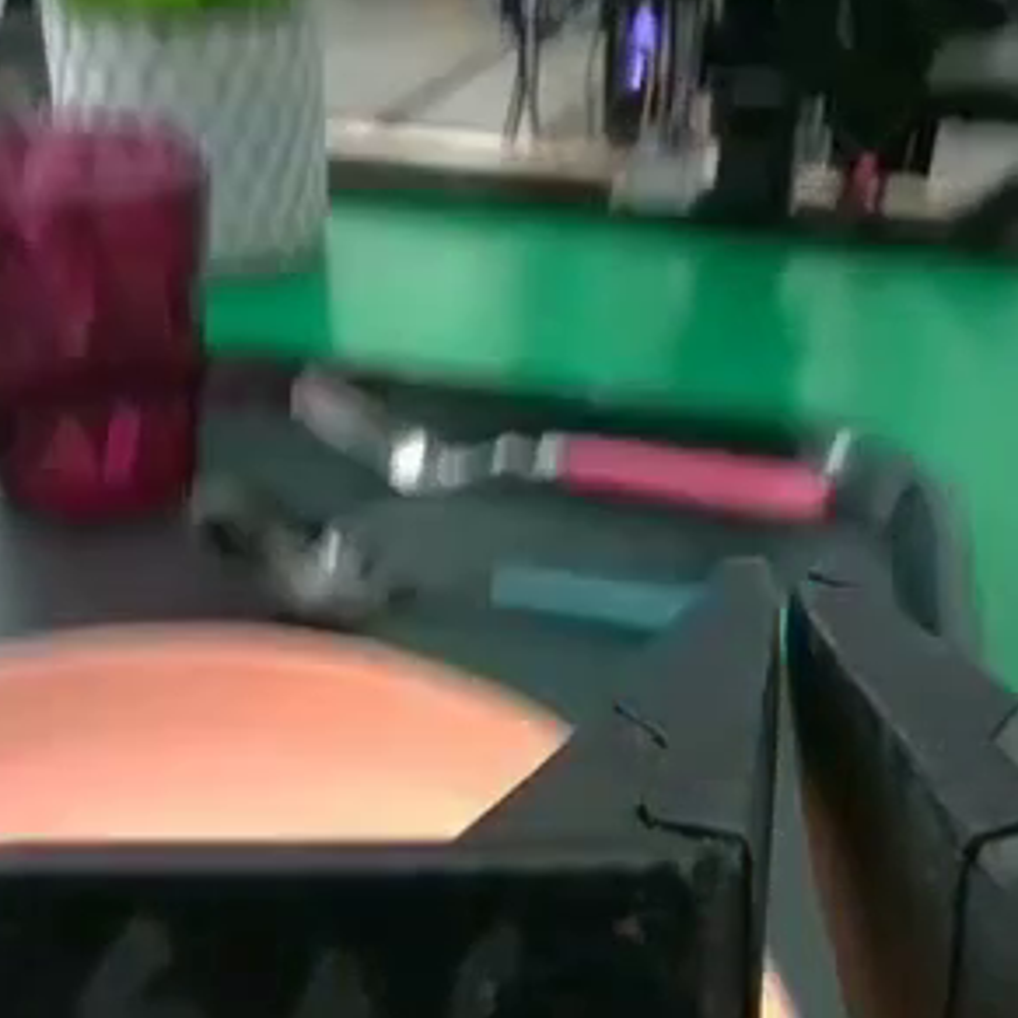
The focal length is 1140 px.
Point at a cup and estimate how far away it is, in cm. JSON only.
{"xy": [50, 208], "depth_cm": 35.3}
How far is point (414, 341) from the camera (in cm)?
57.1
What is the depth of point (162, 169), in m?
0.417
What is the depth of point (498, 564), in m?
0.386
